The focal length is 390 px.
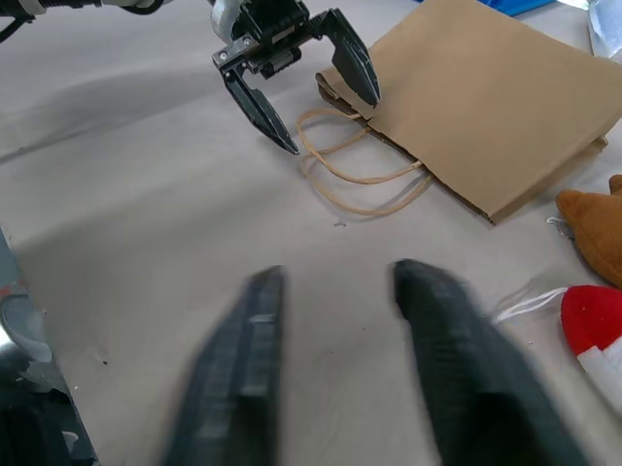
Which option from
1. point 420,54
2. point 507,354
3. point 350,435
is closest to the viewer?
point 507,354

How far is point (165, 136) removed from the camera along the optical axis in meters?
0.310

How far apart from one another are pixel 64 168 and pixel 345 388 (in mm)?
253

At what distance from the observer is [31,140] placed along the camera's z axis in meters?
0.301

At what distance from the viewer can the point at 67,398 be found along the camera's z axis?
0.623 ft

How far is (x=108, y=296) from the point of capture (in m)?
0.217

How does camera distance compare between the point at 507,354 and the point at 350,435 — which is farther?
the point at 350,435

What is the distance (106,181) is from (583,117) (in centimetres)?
34.7

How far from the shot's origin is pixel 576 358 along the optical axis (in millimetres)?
203

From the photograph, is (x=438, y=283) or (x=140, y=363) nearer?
(x=438, y=283)

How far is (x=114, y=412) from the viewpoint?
0.592 ft

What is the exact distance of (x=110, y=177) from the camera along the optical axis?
0.913 ft

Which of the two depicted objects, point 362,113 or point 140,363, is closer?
point 140,363

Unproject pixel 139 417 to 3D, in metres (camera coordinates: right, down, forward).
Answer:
(-0.079, 0.087, 0.179)

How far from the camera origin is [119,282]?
22.3cm

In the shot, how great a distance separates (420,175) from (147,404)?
236 mm

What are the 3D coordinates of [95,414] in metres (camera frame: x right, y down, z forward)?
(-0.100, 0.086, 0.180)

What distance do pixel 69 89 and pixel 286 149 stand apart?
0.742 ft

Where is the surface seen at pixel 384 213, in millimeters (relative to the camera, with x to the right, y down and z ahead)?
(54, -14, 266)

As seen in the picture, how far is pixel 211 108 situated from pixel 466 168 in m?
0.218

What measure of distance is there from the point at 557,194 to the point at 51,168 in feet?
1.245

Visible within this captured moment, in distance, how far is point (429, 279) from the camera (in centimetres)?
8.3

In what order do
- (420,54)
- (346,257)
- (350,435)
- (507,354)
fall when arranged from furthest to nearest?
(420,54) > (346,257) > (350,435) > (507,354)
